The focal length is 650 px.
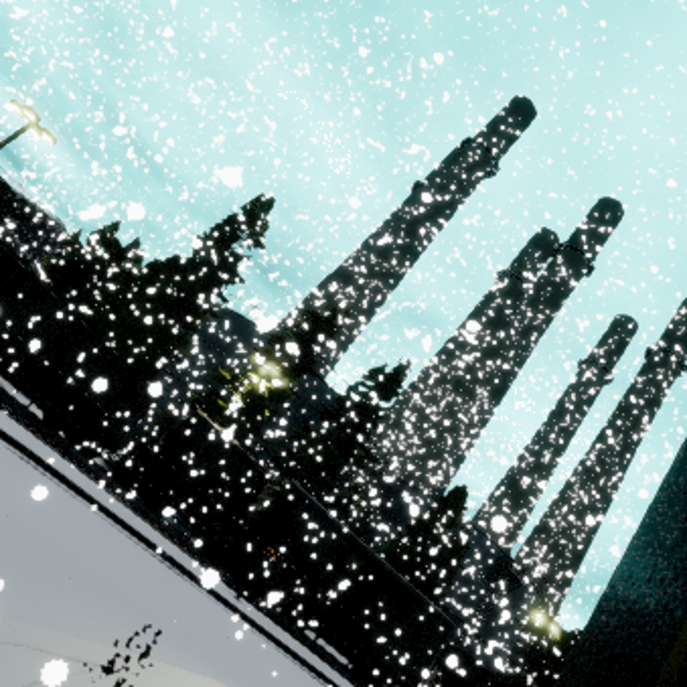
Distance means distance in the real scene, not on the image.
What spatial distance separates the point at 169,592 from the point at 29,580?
27.5 feet

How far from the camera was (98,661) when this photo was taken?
5703mm

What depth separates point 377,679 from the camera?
3056cm

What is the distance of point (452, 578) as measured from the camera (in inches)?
1792

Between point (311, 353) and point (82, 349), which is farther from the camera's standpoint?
point (311, 353)

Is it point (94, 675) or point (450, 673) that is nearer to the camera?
point (94, 675)

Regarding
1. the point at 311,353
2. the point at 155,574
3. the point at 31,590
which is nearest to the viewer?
the point at 31,590

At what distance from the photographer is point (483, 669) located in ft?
105

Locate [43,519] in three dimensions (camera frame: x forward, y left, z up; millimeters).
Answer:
(12101, 5102, -3043)

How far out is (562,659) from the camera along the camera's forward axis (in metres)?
47.5

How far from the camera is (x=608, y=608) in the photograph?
4.02 m

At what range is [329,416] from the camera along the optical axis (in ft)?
136

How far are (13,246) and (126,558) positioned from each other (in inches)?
1302

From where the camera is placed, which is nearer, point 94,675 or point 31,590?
point 94,675

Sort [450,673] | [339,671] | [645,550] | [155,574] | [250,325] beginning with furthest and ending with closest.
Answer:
[250,325]
[450,673]
[339,671]
[155,574]
[645,550]

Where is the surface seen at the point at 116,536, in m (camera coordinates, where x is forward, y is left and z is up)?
(18.04, 5.79, -5.02)

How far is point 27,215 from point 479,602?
4124 centimetres

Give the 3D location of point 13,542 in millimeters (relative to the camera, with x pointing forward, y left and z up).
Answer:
(8937, 4130, -2518)

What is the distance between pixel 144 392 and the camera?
105 feet

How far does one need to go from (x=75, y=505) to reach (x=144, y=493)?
49.5ft

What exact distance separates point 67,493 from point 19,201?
24.8 metres

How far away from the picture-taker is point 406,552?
46.6m

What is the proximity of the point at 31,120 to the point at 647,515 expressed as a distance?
111 feet
